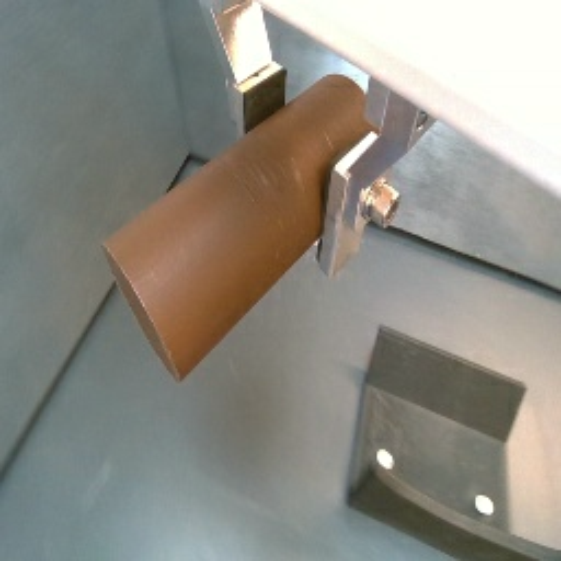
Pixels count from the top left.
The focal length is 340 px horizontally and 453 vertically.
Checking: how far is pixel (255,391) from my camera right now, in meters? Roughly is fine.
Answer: 0.30 metres from the camera.
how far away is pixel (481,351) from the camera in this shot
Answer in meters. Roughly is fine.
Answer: Somewhere near 0.33 metres.
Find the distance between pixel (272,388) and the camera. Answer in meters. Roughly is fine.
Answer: About 0.30 metres from the camera.
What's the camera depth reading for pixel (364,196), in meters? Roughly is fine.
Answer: The camera is 0.12 metres from pixel (364,196).
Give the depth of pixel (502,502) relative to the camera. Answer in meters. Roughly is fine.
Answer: Close to 0.26 metres.
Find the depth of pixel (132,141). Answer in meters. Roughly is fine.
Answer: I'd say 0.36 metres.
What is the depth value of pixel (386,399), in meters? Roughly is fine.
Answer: It's 0.29 metres away.
